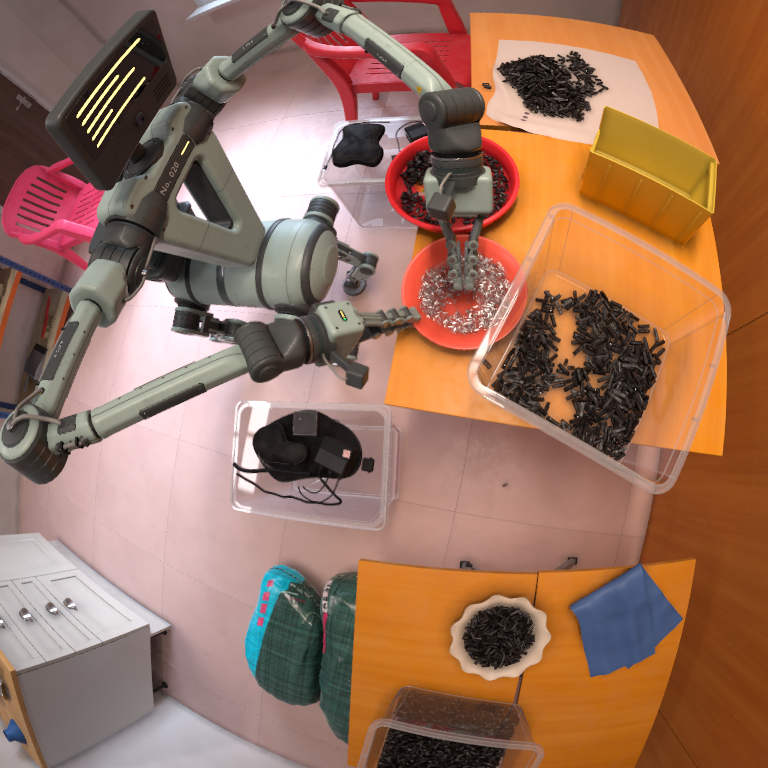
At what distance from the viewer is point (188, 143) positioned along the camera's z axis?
1.887 feet

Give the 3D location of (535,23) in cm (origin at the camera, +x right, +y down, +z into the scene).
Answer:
(44.5, -105.9, 70.6)

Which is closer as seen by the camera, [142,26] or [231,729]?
[142,26]

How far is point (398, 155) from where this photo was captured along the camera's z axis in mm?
657

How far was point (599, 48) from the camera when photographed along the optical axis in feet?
2.121

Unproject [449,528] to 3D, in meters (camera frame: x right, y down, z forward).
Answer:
(0.220, 0.484, 1.212)

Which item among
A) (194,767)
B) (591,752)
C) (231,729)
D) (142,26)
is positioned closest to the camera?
(142,26)

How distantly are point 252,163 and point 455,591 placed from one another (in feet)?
6.836

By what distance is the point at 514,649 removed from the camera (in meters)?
0.545

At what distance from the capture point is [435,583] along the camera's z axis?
2.028ft

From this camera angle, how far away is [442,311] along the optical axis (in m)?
0.616

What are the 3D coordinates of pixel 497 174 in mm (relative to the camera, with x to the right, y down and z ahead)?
(213, -393, 625)

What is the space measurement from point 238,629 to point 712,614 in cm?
165.9

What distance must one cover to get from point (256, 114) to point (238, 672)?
9.703ft

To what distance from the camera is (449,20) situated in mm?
1053

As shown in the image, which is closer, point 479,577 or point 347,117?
point 479,577

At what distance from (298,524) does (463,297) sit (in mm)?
1077

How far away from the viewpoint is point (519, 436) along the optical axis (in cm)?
121.3

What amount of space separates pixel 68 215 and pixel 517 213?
92.16 inches

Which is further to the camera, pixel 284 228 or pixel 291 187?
pixel 291 187

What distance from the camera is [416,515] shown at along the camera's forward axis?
124.5cm

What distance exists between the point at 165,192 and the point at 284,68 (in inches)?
87.13

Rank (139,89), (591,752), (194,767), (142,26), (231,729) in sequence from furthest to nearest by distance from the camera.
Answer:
(231,729), (194,767), (591,752), (139,89), (142,26)
